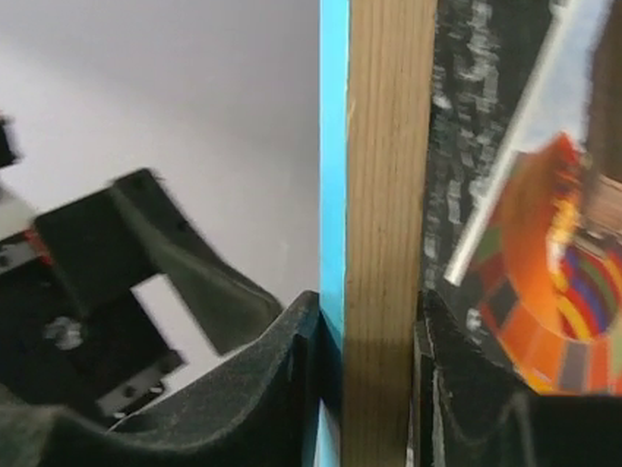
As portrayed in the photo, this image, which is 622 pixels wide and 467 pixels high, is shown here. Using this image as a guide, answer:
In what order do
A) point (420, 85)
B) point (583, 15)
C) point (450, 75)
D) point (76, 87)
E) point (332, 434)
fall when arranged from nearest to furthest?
point (420, 85) → point (332, 434) → point (583, 15) → point (450, 75) → point (76, 87)

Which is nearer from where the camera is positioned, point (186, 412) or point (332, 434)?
point (186, 412)

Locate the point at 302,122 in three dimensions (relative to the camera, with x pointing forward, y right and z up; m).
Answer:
(0.939, -0.009, 0.163)

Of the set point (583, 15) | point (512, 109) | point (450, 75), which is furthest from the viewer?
point (450, 75)

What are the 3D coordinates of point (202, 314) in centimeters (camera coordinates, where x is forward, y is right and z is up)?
(29.8, -4.8, -3.6)

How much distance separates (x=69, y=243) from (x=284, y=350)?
22.5 centimetres

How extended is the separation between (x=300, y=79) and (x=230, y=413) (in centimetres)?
89.2

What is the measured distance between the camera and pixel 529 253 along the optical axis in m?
0.630

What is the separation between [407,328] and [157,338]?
8.93 inches

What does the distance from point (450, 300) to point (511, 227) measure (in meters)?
0.155

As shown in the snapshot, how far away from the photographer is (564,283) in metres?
0.586

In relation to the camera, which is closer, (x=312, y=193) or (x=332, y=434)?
(x=332, y=434)

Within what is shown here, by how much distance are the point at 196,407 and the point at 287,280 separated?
2.819 ft

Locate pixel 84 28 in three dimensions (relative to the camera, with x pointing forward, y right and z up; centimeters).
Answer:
(83.8, -28.0, 25.7)

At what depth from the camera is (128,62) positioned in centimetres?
85.6

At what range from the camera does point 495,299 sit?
68.5 centimetres

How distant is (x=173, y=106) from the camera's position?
2.881ft

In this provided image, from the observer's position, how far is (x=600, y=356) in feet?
1.785

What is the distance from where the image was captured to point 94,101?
2.772 ft

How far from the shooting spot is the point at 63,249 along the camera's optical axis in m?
0.303

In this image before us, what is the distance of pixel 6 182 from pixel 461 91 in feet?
1.823

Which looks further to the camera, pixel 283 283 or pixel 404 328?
pixel 283 283

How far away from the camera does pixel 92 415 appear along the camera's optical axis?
293 mm
